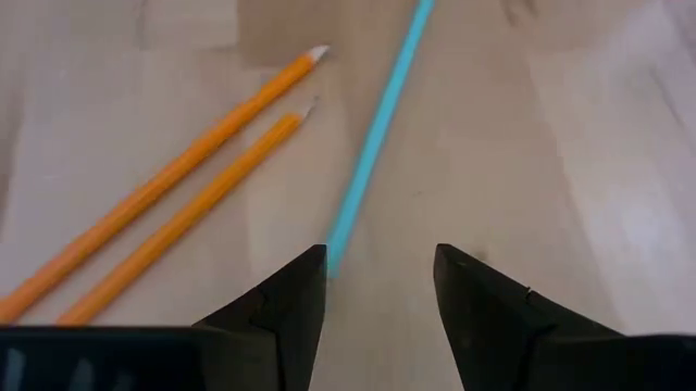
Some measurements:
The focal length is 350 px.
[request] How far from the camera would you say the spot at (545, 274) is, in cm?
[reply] It's roughly 14.0 cm from the lens.
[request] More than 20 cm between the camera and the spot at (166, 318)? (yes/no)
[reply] No.
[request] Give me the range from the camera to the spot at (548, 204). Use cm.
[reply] Its depth is about 15.0 cm.
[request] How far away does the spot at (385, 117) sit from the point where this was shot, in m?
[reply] Its depth is about 0.158 m.
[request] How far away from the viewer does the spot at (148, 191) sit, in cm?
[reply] The camera is 13.8 cm from the spot at (148, 191).
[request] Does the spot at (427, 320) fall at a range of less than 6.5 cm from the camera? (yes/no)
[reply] No.
